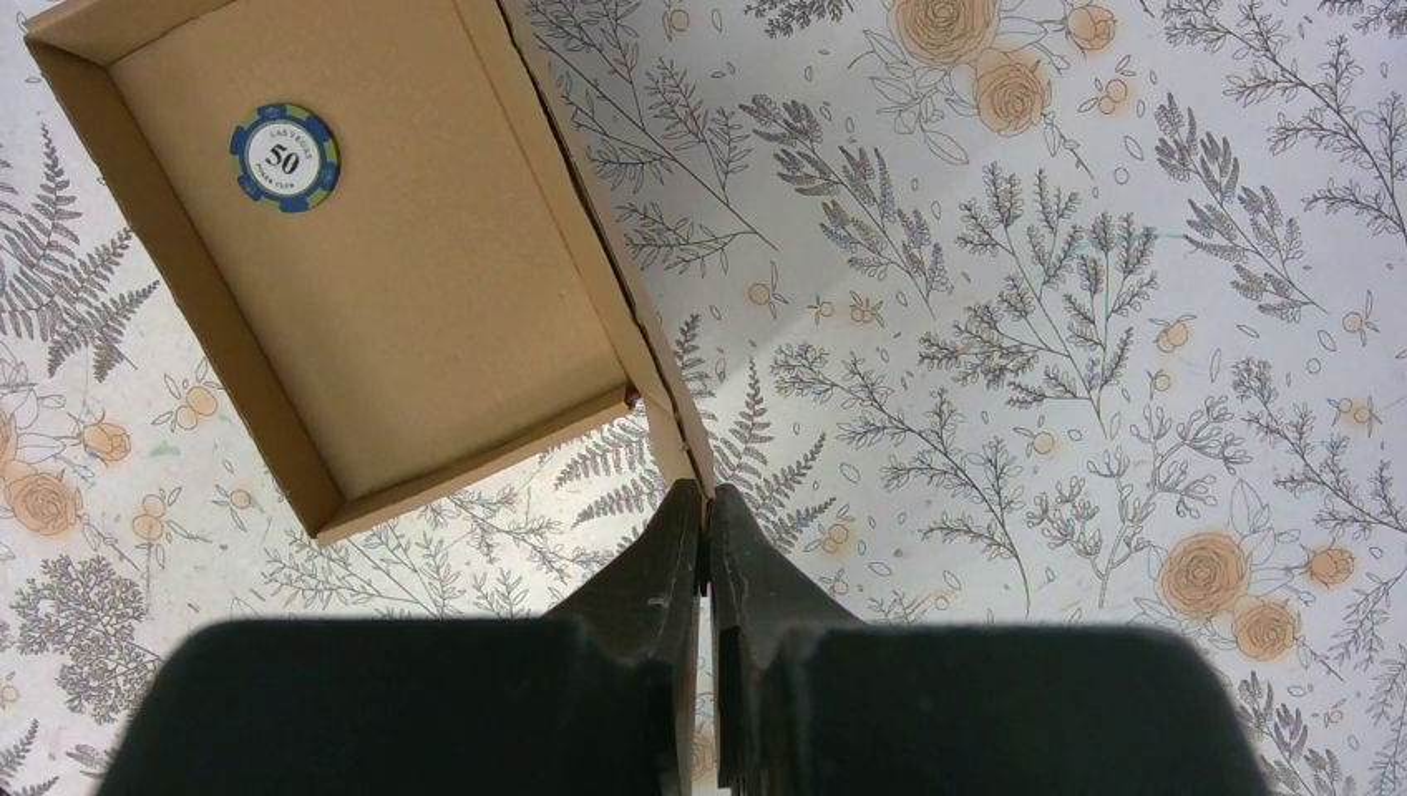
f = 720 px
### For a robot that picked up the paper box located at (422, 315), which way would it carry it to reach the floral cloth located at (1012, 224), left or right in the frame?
Right.

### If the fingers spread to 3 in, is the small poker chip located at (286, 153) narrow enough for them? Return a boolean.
True

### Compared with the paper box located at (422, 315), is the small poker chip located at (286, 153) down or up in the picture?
Up.

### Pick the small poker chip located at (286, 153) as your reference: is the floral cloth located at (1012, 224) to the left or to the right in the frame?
Right.

